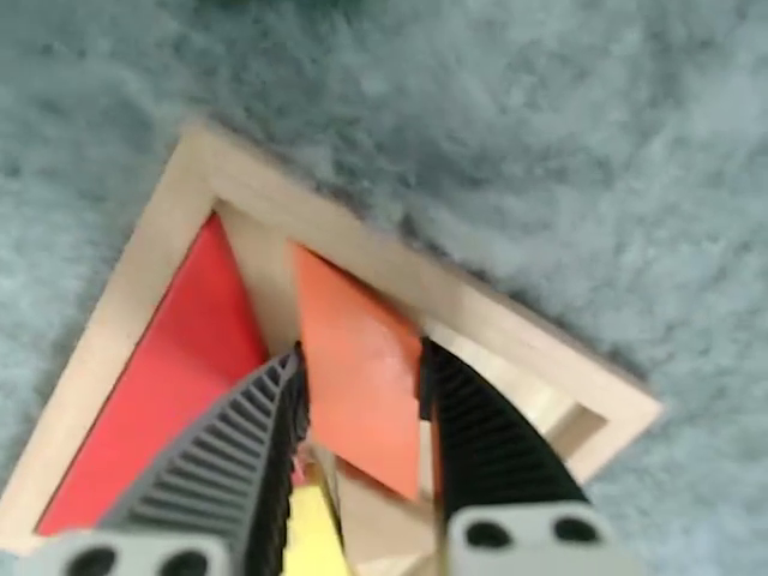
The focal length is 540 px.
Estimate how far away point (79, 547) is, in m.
0.07
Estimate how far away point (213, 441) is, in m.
0.09
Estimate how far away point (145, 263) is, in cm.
10.4
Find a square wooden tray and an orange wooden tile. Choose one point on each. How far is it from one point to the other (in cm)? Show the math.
Square wooden tray: pixel (361, 240), depth ~ 10.4 cm
Orange wooden tile: pixel (361, 409), depth ~ 12.0 cm
Difference in the image plane ~ 3.6 cm
Depth difference = 12.0 - 10.4 = 1.6 cm
Total distance = sqrt(difference in the image plane**2 + depth difference**2) = sqrt(3.6**2 + 1.6**2) = 3.9 cm
